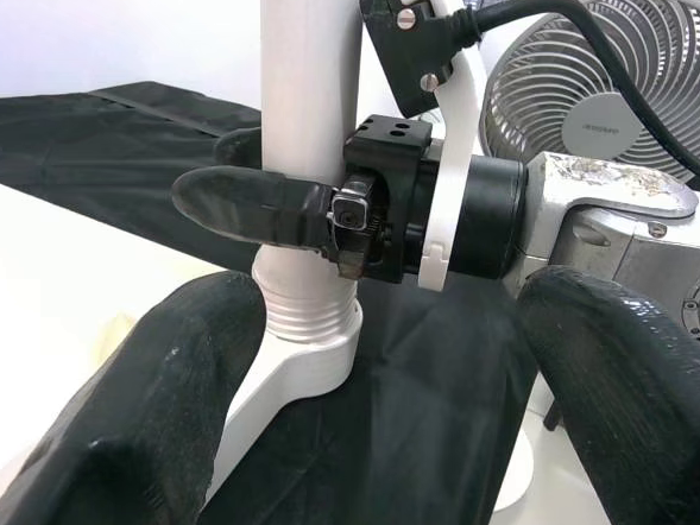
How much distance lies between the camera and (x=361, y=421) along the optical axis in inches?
9.77

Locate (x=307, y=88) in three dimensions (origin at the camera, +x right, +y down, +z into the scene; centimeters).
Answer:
(-1.5, -6.3, 17.4)

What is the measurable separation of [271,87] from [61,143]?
0.450 metres

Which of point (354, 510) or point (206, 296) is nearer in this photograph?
point (206, 296)

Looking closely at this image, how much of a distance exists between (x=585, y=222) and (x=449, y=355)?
15.7 cm

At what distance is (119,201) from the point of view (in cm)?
41.7

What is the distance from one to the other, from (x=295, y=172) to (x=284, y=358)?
94 mm

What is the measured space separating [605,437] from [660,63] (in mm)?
523

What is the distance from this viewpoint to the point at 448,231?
0.535 ft

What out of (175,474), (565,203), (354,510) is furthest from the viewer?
(354,510)

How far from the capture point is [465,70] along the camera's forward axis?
0.479ft

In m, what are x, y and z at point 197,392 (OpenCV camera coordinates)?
(-0.021, 0.018, 0.068)

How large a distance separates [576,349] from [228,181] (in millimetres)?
127

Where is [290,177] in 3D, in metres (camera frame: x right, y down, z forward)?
(-0.023, -0.032, 0.185)

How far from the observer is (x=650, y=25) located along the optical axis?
0.455 meters

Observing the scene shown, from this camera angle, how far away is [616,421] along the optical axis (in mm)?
70

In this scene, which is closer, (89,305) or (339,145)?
(339,145)

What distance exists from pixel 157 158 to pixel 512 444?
44.3cm

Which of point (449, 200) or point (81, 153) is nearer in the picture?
point (449, 200)

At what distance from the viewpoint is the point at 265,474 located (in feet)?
0.723

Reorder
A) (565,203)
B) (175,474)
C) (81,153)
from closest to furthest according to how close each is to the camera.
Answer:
(175,474), (565,203), (81,153)

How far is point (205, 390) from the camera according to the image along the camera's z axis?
0.229 feet

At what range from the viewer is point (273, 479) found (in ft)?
0.717
